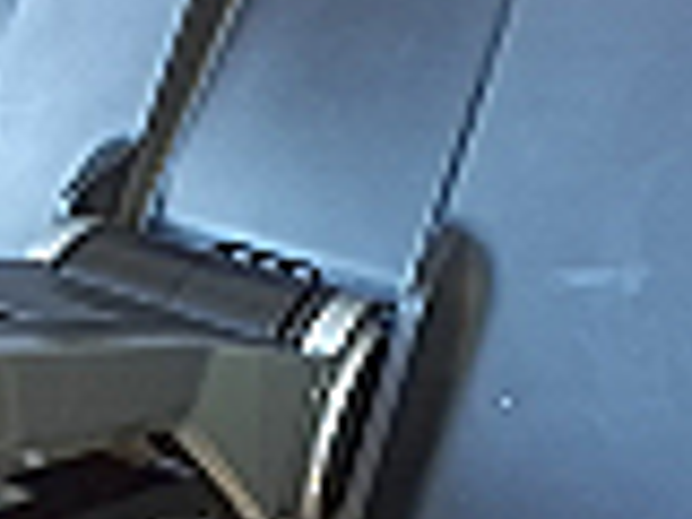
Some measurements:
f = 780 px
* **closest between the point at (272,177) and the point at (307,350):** The point at (307,350)
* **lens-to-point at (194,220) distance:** 46.9 cm
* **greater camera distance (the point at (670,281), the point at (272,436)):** The point at (670,281)
